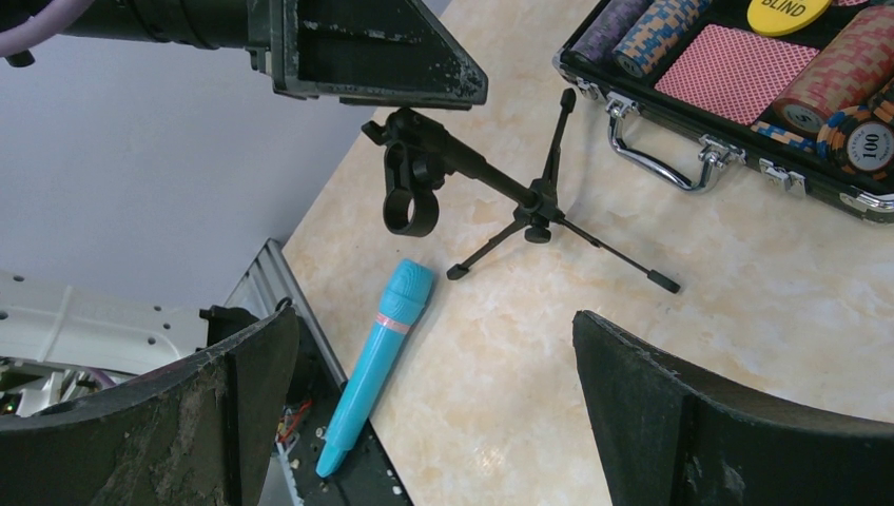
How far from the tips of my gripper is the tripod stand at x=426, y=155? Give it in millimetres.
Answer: 136
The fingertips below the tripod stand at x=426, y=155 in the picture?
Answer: yes
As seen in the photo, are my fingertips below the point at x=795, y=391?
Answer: no
